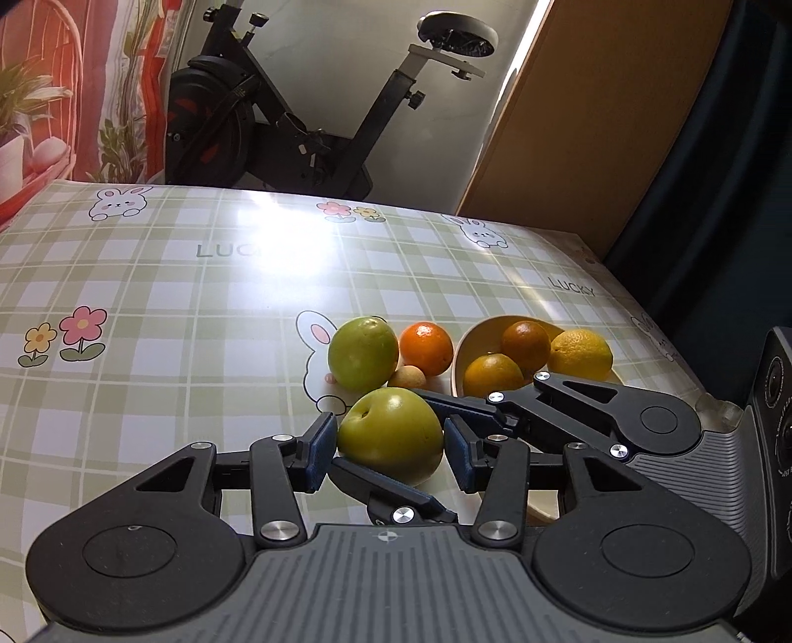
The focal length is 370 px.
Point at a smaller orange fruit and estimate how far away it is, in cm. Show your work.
Pixel: (424, 344)
Edges: (401, 334), (451, 361)
Size in the image = sqrt((451 - 401)^2 + (361 - 334)^2) = 57 px
Real size: about 3.9 cm
Distance from the camera = focal length * real size / size in the image = 370 * 3.9 / 57 = 25.3 cm
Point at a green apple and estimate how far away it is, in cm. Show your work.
Pixel: (364, 349)
Edges: (332, 374), (394, 333)
Size in the image = sqrt((394 - 332)^2 + (374 - 333)^2) = 74 px
Real size: about 4.6 cm
Distance from the camera = focal length * real size / size in the image = 370 * 4.6 / 74 = 23.0 cm
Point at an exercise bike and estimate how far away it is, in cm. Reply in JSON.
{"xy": [216, 141], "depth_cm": 92.9}
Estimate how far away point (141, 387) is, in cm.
19.1
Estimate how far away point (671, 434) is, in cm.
11.2
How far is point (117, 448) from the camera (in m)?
0.160
